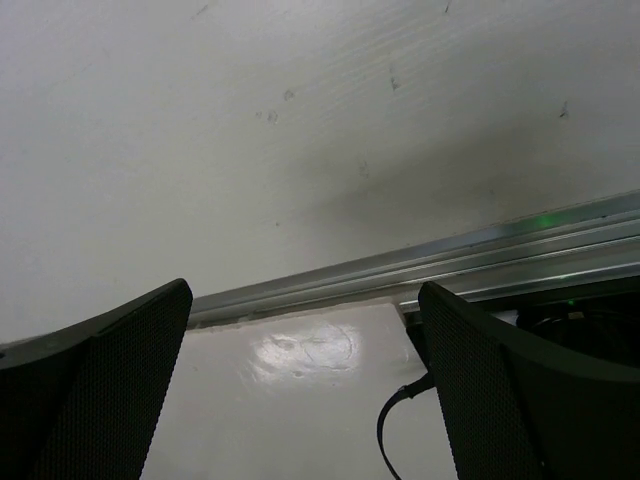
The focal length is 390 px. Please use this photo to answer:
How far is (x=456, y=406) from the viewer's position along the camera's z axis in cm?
11.3

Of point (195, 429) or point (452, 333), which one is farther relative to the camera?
point (195, 429)

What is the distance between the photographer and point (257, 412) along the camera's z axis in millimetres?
405

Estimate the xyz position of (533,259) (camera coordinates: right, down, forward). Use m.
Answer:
(0.115, 0.007, 0.211)

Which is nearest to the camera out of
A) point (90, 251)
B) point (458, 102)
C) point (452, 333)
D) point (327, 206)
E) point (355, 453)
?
point (452, 333)

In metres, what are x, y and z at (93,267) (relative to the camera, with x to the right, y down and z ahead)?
(-0.185, 0.018, 0.317)

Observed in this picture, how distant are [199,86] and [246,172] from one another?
0.163 ft

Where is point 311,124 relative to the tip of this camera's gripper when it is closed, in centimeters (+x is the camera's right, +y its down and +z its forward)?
(0.2, -7.6, 4.3)

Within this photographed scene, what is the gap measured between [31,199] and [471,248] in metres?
0.303

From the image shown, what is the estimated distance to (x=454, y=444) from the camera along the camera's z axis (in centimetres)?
11.4

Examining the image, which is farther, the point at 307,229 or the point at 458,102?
the point at 307,229

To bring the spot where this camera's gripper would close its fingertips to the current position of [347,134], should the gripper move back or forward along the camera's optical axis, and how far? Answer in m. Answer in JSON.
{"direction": "forward", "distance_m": 0.042}

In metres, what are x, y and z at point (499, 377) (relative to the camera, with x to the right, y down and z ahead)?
(0.039, 0.029, 0.086)

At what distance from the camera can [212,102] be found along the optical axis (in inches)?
7.75

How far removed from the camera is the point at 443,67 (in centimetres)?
16.2

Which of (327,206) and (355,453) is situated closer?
(327,206)

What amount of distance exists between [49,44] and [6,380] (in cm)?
20.3

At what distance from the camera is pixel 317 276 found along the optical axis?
0.853ft

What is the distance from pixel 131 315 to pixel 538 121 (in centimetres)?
17.3

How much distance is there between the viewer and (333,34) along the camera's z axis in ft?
0.537

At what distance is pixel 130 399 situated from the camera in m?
0.105

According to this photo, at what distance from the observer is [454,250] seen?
21.9 centimetres

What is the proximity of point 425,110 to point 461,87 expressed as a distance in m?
0.017

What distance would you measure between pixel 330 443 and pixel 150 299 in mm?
353

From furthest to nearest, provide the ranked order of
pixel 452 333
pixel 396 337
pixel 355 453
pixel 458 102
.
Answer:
pixel 355 453
pixel 396 337
pixel 458 102
pixel 452 333

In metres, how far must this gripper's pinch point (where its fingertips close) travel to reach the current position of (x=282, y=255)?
0.108

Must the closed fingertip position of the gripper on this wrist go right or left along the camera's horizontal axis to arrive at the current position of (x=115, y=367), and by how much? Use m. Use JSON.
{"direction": "left", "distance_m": 0.045}
